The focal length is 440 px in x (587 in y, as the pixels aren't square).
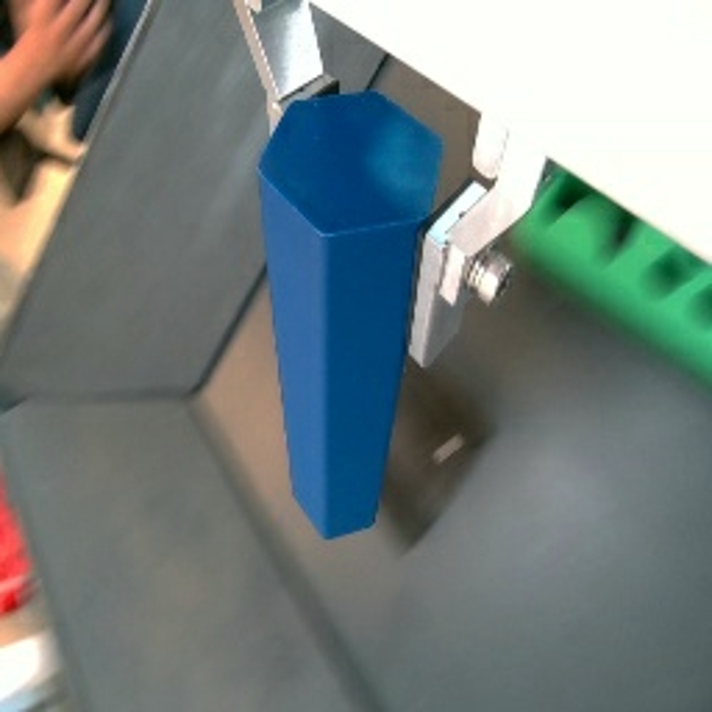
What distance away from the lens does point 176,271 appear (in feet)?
1.656

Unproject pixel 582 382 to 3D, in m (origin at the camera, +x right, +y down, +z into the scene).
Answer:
(0.196, 0.017, 0.360)

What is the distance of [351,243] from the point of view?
0.102 meters

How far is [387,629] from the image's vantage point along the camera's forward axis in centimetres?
41.5

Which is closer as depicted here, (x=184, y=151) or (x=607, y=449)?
(x=607, y=449)

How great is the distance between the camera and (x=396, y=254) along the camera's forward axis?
0.108 m

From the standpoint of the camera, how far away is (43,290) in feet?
1.618

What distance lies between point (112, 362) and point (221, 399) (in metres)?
0.135

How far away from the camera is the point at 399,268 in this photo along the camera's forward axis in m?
0.111

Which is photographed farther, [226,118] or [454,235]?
[226,118]

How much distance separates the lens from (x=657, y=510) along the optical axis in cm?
32.8

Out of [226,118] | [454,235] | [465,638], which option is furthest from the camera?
[226,118]

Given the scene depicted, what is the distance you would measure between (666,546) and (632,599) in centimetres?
3.9

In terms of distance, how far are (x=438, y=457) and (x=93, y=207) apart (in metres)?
0.419

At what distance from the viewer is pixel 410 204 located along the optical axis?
10.4 cm

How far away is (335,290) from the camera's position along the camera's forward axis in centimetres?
11.1

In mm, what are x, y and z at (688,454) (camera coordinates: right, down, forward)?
(256, 56, 323)

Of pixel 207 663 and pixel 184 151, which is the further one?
pixel 184 151

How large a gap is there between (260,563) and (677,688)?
1.193 ft

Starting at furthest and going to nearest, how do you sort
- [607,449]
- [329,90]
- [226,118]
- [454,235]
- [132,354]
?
[132,354] → [226,118] → [607,449] → [329,90] → [454,235]

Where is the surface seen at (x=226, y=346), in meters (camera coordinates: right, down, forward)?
(-0.151, -0.009, 0.539)

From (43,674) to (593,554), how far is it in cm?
52.3

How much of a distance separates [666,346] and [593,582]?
0.149m
